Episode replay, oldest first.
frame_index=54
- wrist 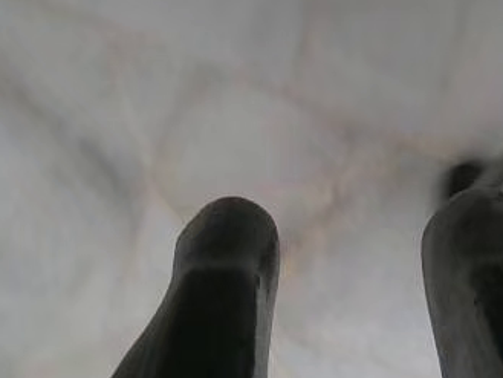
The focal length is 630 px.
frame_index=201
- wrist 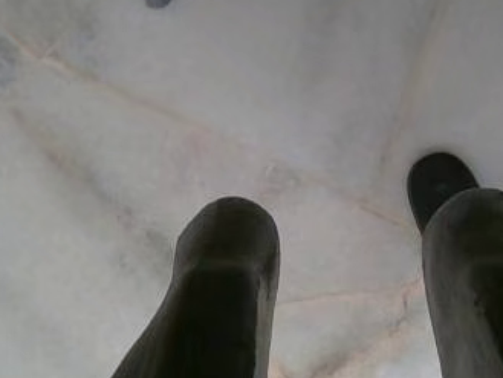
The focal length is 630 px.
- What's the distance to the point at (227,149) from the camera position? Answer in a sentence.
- From the look of it, the point at (227,149) is 23.3 in from the camera.
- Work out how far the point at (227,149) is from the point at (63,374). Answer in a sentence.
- The 3D distance between the point at (227,149) and the point at (63,374) comes to 11.3 in.
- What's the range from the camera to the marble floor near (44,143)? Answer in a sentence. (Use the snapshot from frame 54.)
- The marble floor near (44,143) is at a depth of 24.9 in.
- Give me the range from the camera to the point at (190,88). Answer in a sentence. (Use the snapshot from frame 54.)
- From the look of it, the point at (190,88) is 23.3 in from the camera.
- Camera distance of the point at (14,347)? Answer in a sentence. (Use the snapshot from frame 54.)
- The point at (14,347) lies at roughly 26.6 in from the camera.
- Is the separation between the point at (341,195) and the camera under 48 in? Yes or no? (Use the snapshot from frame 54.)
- Yes.
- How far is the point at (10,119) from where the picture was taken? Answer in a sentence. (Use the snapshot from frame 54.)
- The estimated depth of the point at (10,119) from the camera is 25.2 in.
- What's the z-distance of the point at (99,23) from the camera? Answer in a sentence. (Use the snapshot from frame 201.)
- From where the picture was taken, the point at (99,23) is about 23.8 in away.
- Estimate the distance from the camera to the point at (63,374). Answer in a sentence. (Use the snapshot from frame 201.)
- Measured from the camera, the point at (63,374) is 25.6 in away.
